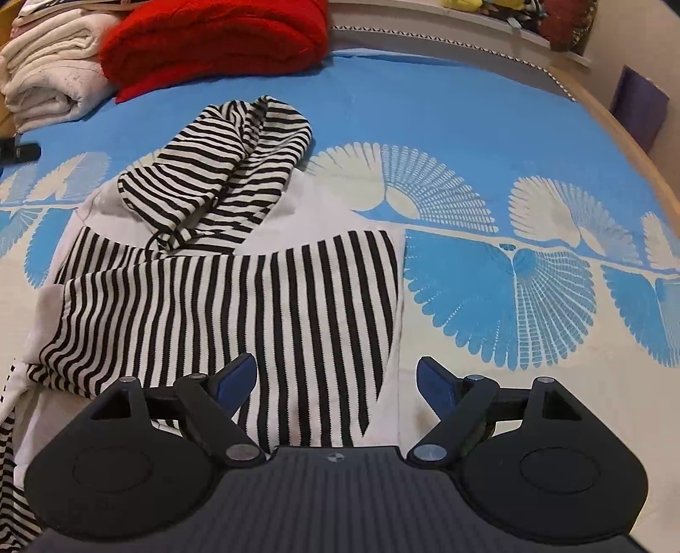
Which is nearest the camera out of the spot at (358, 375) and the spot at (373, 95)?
the spot at (358, 375)
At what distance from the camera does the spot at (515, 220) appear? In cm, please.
37.5cm
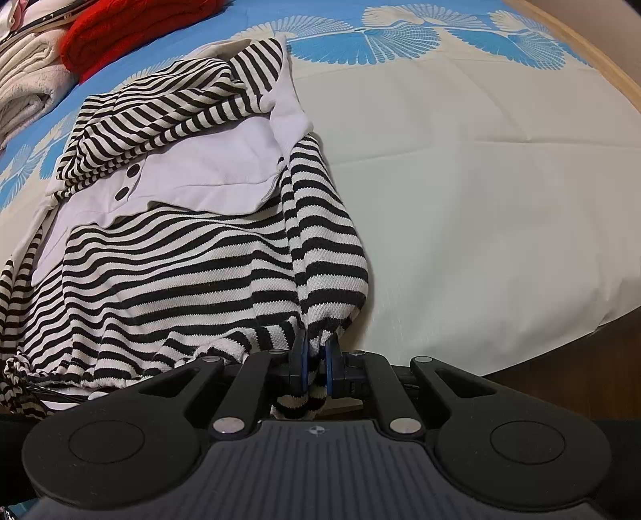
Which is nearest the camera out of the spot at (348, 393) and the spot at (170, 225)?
the spot at (348, 393)
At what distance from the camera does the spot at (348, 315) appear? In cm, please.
15.4cm
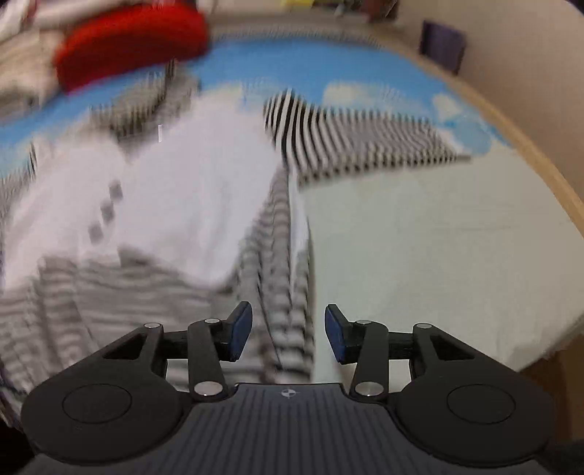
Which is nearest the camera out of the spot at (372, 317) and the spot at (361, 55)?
the spot at (372, 317)
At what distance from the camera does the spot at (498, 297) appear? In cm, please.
25.3cm
